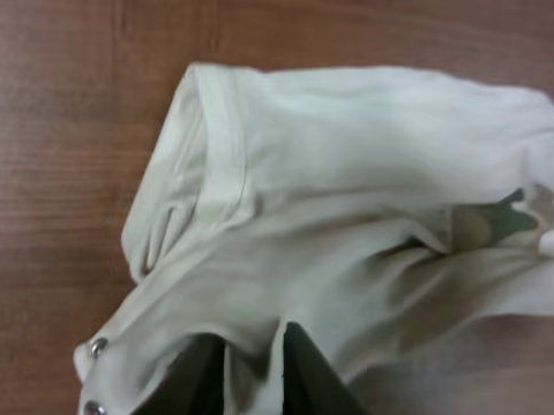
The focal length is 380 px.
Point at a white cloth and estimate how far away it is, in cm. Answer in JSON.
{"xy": [316, 165], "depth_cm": 17.1}
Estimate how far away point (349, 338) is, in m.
0.19
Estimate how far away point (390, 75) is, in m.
0.17
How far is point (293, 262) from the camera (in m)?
0.17
